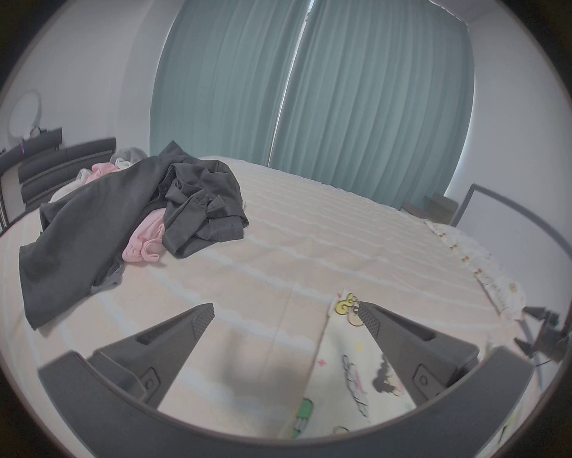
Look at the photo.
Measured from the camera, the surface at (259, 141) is 121 cm away.
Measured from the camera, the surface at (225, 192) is 30 cm away.
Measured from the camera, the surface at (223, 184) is 30 cm away.
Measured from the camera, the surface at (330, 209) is 55 cm away.
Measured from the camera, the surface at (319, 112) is 101 cm away.
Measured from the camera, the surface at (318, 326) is 17 cm away.
